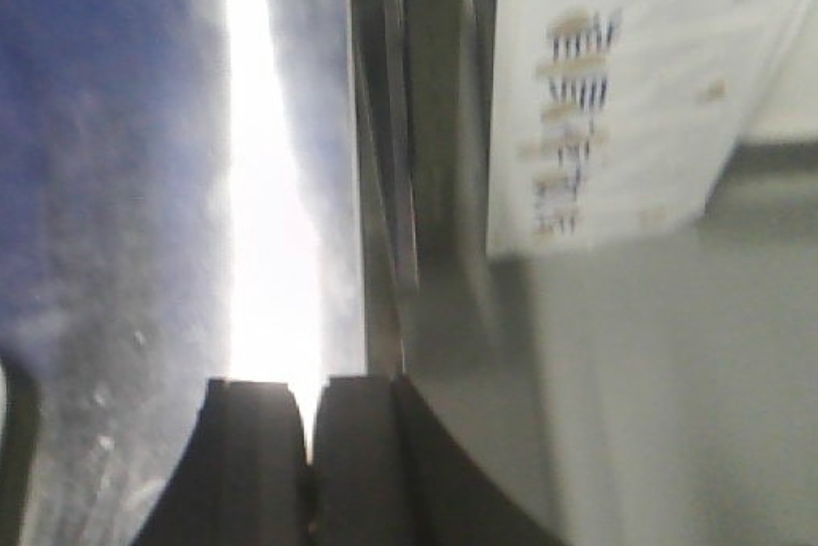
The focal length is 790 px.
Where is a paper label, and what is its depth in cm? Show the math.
Location: (627, 54)
Edges: (494, 59), (774, 59)
Size in pixels = 774 - 494 = 280 px
True size ~ 29.9 cm
Distance from the camera = focal length * true size / size in pixels = 790 * 29.9 / 280 = 84.4 cm
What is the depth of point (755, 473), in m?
0.961
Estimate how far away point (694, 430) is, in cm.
100.1
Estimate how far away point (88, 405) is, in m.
0.292
